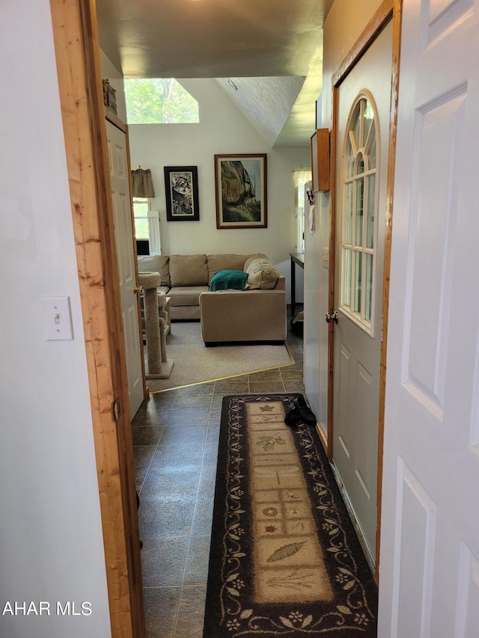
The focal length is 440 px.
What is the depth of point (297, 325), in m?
5.840
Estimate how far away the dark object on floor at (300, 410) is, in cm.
310.5
